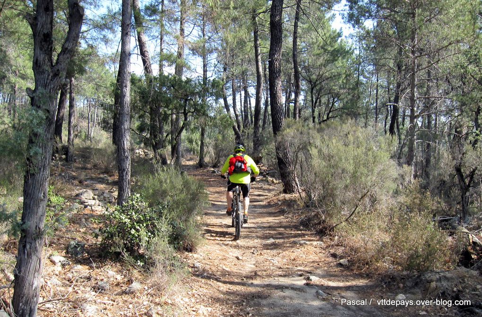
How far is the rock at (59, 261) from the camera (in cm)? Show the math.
Endpoints: (49, 259), (69, 261)
Actual size: about 23.3 cm
Apparent size = sqrt((69 - 49)^2 + (261 - 259)^2) = 20 px
Focal length: about 320 px
Distance = focal length * actual size / apparent size = 320 * 23.3 / 20 = 372.8 cm
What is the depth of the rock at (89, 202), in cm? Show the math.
Endpoints: (82, 203), (97, 203)
Actual size: about 29.8 cm
Apparent size = 97 - 82 = 15 px
Distance = focal length * actual size / apparent size = 320 * 29.8 / 15 = 635.7 cm
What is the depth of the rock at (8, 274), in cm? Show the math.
Endpoints: (2, 269), (13, 279)
Actual size: about 14.4 cm
Apparent size = sqrt((13 - 2)^2 + (279 - 269)^2) = 15 px
Distance = focal length * actual size / apparent size = 320 * 14.4 / 15 = 307.2 cm
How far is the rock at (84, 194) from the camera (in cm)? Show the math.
Endpoints: (76, 194), (93, 196)
Actual size: about 36.9 cm
Apparent size = sqrt((93 - 76)^2 + (196 - 194)^2) = 17 px
Distance = focal length * actual size / apparent size = 320 * 36.9 / 17 = 694.6 cm
